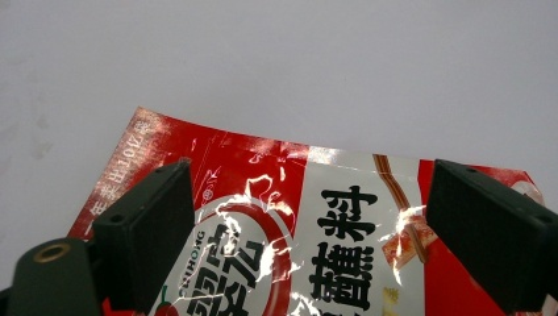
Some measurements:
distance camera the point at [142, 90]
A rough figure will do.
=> About 194 mm.
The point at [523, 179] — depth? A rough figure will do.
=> About 138 mm.
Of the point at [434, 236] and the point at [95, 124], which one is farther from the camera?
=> The point at [95, 124].
